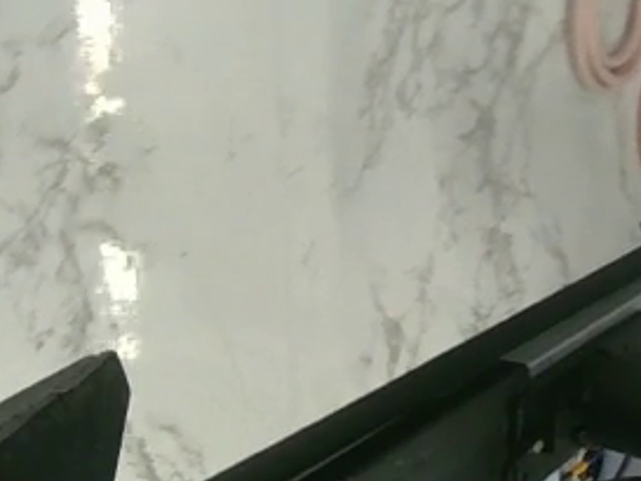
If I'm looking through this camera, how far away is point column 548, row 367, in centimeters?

Its depth is about 57cm.

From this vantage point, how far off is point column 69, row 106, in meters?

Depth: 0.30m.

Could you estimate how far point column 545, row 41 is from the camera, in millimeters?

Roughly 513mm from the viewpoint.

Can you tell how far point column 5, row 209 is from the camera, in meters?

It's roughly 0.29m from the lens.

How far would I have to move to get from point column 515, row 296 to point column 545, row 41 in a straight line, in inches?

About 6in apart.

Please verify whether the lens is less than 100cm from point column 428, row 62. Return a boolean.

true

